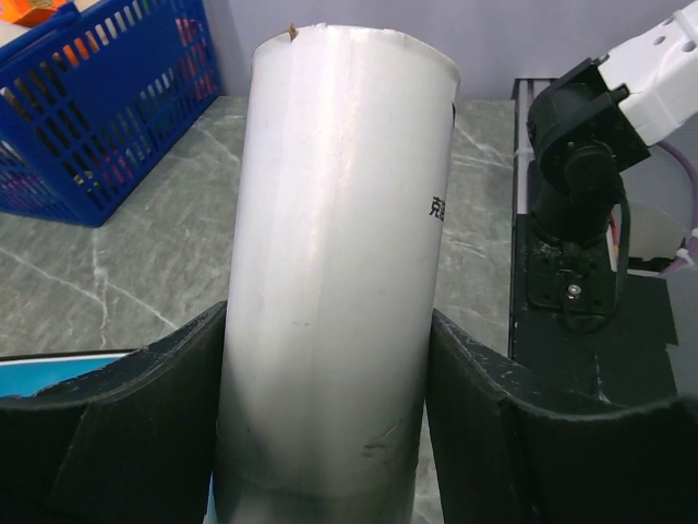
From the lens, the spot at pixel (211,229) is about 491 mm away.
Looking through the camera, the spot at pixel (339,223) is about 100 mm away.
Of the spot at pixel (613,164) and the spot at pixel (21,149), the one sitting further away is the spot at pixel (21,149).
